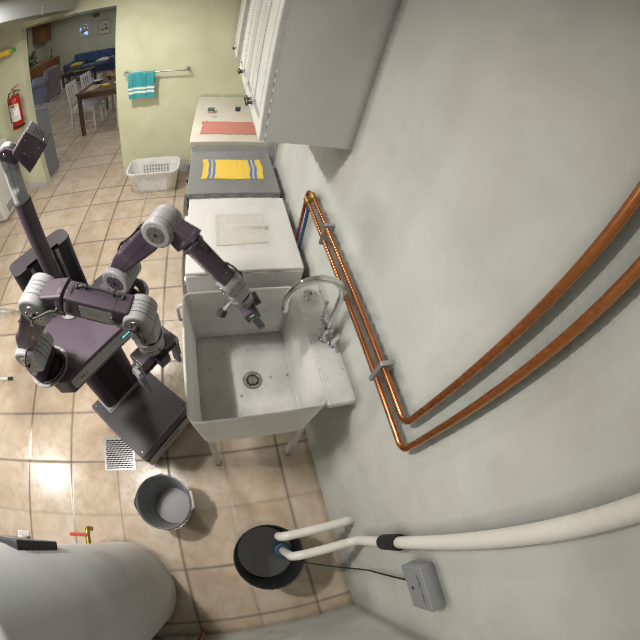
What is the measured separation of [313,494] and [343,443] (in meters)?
0.610

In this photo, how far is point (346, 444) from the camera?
126.9cm

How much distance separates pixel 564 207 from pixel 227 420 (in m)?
1.041

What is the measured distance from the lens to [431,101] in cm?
59.2

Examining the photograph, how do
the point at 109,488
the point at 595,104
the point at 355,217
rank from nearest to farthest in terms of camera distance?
the point at 595,104 < the point at 355,217 < the point at 109,488

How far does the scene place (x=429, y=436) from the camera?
67.8 centimetres

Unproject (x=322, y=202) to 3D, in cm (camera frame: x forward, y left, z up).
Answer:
(131.3, -1.1, 50.3)

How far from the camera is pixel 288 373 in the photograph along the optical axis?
1.484m

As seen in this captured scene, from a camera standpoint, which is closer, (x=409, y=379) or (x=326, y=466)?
(x=409, y=379)

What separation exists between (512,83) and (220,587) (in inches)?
85.89

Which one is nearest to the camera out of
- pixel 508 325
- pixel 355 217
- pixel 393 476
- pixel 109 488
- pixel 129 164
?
pixel 508 325

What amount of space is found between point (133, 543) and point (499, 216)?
2062mm

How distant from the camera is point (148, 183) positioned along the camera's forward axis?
9.907 feet

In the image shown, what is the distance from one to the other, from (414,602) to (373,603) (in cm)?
59.1

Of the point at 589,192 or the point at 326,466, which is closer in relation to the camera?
the point at 589,192

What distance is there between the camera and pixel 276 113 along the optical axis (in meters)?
0.825

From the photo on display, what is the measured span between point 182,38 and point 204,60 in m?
0.352

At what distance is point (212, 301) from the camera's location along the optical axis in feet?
4.334

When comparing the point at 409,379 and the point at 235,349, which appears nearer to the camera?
the point at 409,379

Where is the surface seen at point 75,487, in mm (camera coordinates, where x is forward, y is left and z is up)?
(1296, 1414, -969)

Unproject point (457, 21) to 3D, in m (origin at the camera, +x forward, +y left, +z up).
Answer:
(0.436, -0.300, 0.650)

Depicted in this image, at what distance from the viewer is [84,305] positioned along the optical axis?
509mm

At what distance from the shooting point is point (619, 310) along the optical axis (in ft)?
0.973
